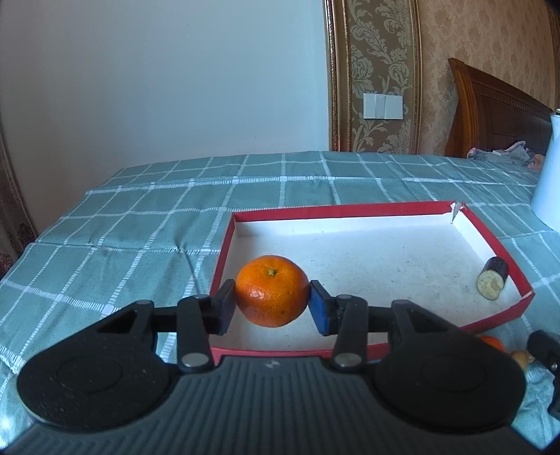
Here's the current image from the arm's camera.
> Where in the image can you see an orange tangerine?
(x=272, y=291)
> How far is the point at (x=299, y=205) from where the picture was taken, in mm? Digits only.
399
